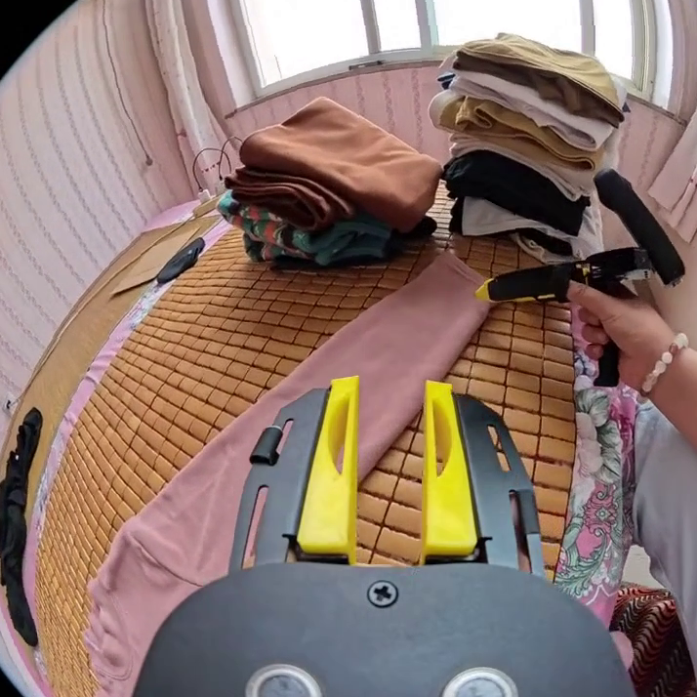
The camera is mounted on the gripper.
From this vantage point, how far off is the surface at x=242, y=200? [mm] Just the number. 410
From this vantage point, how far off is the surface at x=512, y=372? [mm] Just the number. 273
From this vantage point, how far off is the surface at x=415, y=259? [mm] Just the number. 440
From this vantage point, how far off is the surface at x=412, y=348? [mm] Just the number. 328
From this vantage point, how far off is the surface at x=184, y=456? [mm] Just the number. 322
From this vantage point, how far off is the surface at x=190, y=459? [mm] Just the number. 317
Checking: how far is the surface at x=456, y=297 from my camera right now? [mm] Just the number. 361
